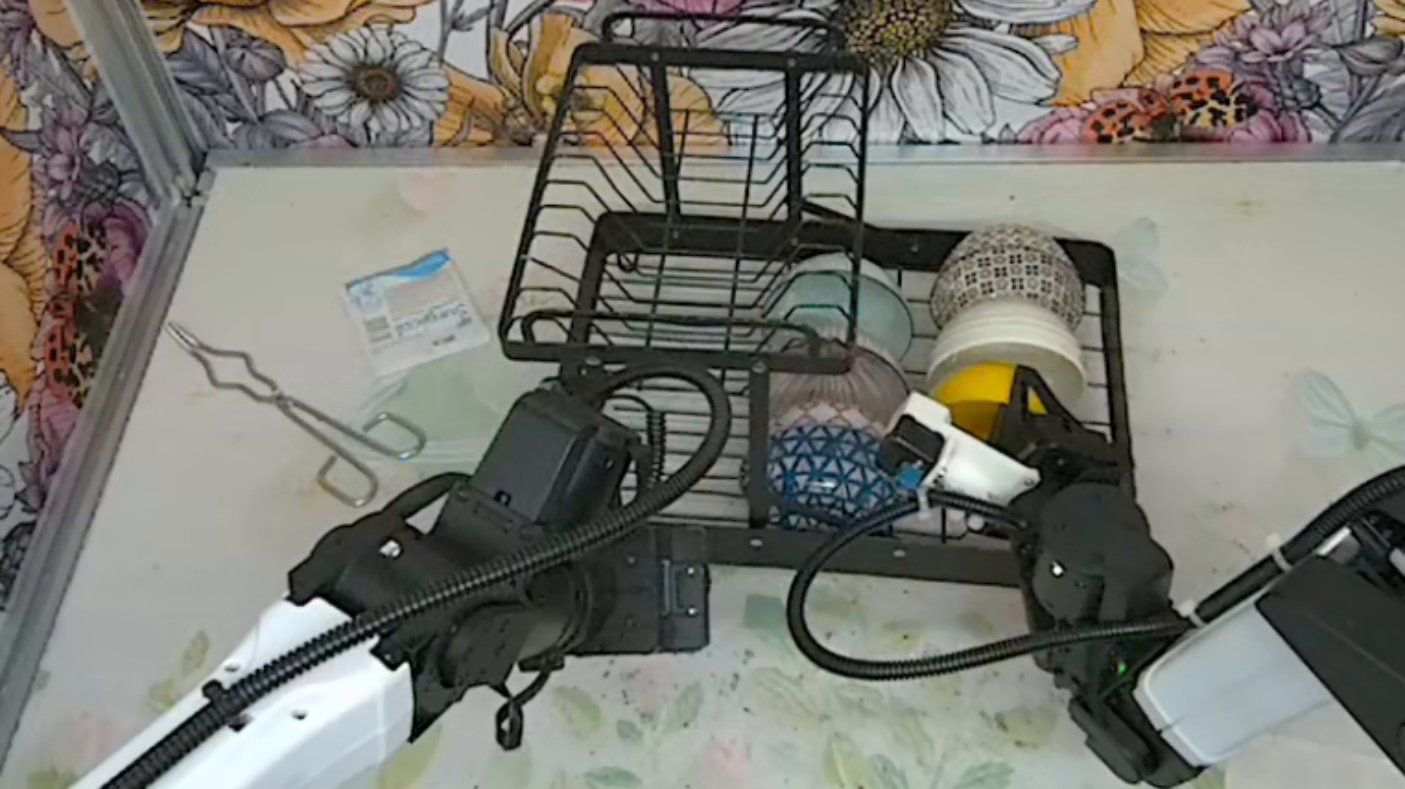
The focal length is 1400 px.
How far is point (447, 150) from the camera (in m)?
1.281
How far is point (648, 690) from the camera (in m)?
0.927
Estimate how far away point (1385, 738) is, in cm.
55.5
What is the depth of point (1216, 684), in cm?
68.4
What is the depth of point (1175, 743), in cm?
72.7
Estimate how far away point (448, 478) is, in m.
0.633
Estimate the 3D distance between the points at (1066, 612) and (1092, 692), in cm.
4.6
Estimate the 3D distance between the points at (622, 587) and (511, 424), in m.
0.143
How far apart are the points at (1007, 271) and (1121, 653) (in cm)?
39.6
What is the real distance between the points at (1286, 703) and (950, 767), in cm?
30.3
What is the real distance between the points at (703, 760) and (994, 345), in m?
0.335
